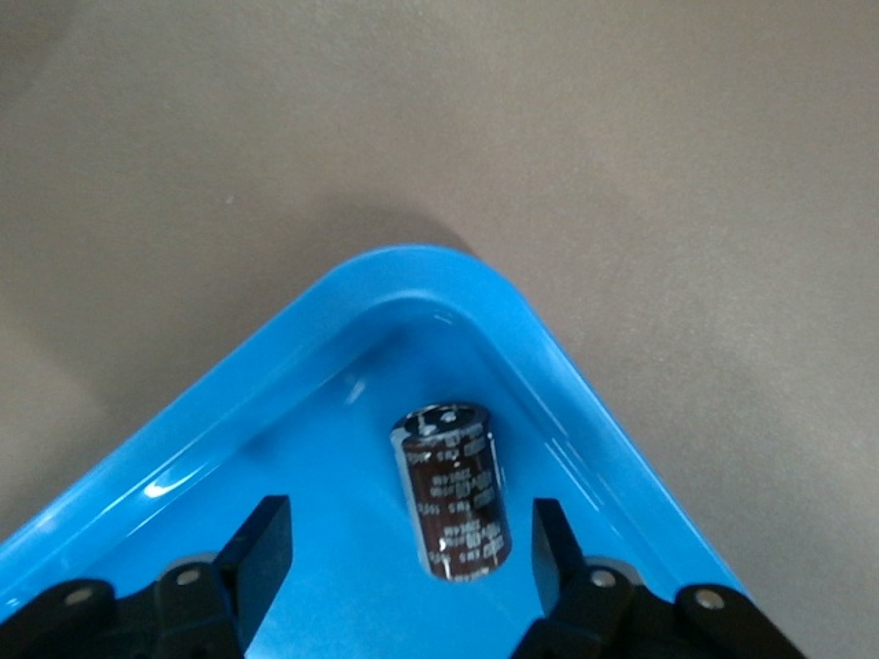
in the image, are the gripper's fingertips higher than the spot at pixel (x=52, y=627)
yes
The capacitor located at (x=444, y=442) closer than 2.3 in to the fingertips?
yes
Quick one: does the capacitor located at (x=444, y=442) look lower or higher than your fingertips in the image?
higher
